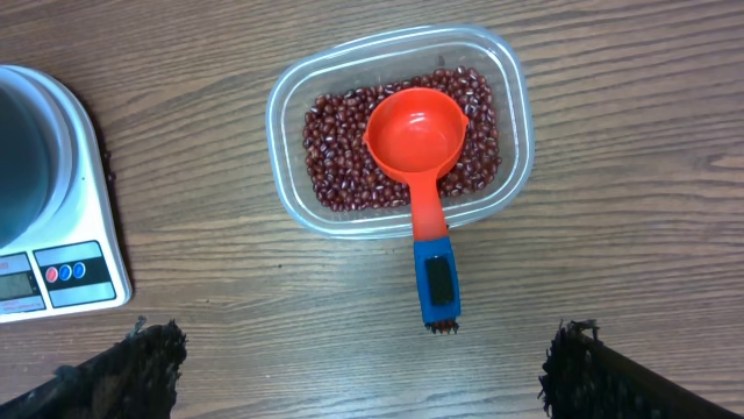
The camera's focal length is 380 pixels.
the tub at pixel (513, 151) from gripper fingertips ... 174 mm.
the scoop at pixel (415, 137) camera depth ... 266 mm.
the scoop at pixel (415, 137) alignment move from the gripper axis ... Right: 31 mm / up: 5 mm.
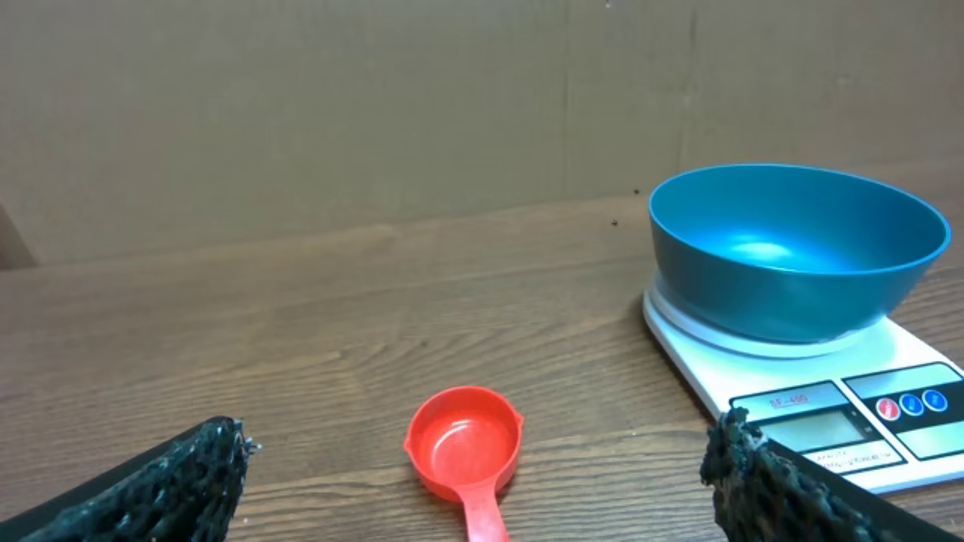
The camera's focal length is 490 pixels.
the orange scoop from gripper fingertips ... 214 mm.
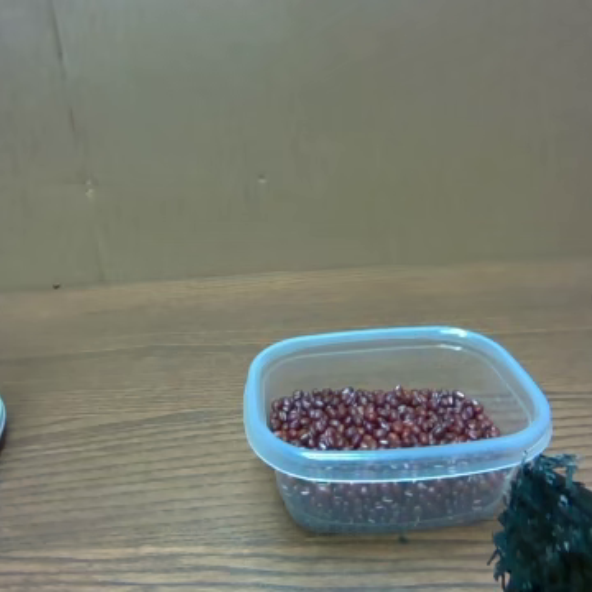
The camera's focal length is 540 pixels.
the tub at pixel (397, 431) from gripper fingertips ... 232 mm.
